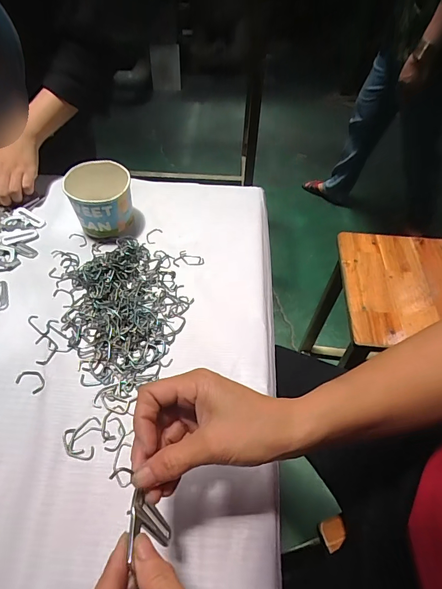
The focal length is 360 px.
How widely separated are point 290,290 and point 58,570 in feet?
4.731

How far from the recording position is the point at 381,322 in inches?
26.57

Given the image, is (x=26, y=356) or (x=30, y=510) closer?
(x=30, y=510)

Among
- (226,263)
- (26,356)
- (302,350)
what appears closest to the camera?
(26,356)

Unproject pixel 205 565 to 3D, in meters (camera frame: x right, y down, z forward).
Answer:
(-0.012, 0.217, 0.291)

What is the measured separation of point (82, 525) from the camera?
12.06 inches

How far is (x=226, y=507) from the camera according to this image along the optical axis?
1.053 feet

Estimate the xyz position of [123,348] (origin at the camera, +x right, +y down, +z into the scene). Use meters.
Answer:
(-0.111, 0.062, 0.414)

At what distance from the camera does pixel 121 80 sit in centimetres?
251.1

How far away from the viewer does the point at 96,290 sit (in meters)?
0.460

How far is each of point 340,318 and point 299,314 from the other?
0.545 ft

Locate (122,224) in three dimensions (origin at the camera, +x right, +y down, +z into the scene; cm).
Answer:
(-14.4, -10.3, 53.1)

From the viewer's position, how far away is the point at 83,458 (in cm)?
34.1

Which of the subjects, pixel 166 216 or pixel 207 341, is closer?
pixel 207 341

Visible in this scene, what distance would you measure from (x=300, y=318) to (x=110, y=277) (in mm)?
1172

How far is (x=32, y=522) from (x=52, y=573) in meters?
0.043

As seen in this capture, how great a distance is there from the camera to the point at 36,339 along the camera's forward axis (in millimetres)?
424

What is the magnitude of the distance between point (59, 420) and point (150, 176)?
1279 millimetres

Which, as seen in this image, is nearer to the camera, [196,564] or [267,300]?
[196,564]

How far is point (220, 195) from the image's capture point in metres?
0.625

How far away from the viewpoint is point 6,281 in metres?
0.481

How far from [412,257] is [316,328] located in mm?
355

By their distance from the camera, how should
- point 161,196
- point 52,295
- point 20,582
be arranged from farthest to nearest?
1. point 161,196
2. point 52,295
3. point 20,582
